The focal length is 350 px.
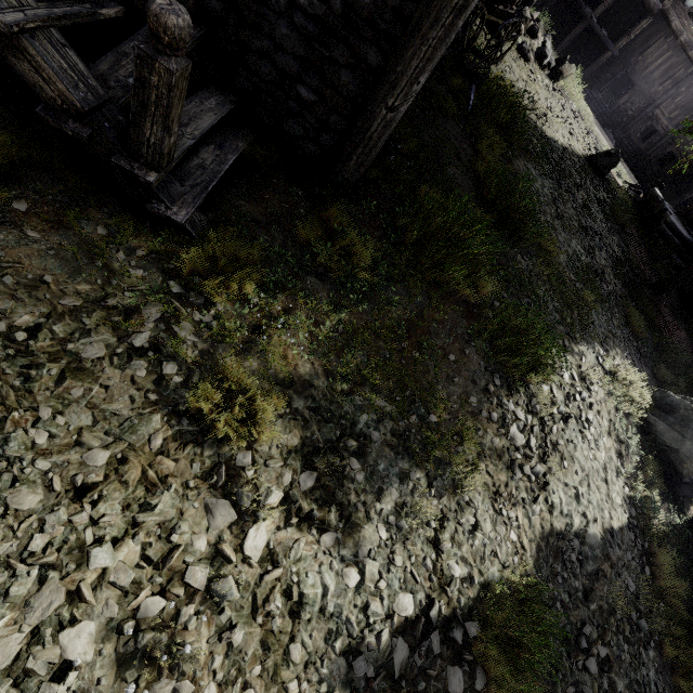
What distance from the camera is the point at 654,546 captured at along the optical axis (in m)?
5.94

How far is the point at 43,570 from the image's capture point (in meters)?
2.28

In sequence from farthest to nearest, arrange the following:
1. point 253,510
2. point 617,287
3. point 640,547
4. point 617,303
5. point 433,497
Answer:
1. point 617,287
2. point 617,303
3. point 640,547
4. point 433,497
5. point 253,510

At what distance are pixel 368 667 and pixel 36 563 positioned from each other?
2737 mm

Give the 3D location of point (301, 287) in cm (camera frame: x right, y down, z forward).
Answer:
(-58, -76, 444)

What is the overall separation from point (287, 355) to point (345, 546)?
2.04m

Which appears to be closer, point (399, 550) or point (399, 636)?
point (399, 636)

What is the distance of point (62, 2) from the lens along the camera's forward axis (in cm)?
286

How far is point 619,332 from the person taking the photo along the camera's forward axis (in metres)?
8.88

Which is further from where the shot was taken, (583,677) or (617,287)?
(617,287)

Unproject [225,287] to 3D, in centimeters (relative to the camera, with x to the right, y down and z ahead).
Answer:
(-130, -64, 373)

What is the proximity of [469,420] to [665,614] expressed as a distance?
484 centimetres

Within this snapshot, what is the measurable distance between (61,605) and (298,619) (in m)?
1.71

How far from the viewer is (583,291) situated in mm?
8328

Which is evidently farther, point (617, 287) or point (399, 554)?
point (617, 287)

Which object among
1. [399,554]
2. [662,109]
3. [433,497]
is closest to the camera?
[399,554]

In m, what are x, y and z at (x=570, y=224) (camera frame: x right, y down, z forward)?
(6.35, -3.46, 9.84)

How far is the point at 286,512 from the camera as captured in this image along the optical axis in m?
3.23

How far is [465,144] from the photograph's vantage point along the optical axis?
25.7 ft

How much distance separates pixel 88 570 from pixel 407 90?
18.5 feet

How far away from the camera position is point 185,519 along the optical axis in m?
2.80

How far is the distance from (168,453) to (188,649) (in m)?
1.37

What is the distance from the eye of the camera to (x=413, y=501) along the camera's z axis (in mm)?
3941
